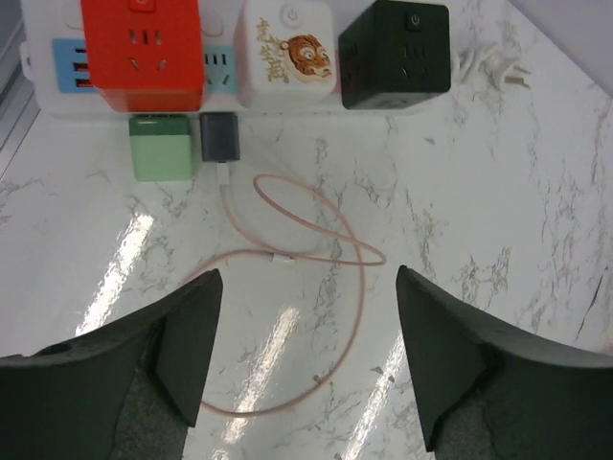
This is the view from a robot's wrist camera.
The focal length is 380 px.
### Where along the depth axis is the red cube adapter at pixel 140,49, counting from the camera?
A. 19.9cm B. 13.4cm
A

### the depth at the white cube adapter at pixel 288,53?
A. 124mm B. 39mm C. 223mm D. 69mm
C

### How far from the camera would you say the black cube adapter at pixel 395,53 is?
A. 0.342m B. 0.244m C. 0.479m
B

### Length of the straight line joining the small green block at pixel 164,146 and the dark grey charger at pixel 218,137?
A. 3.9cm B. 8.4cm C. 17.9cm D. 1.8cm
A

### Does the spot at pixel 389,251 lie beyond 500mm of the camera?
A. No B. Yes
A

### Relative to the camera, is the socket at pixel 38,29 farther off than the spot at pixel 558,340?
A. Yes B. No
B

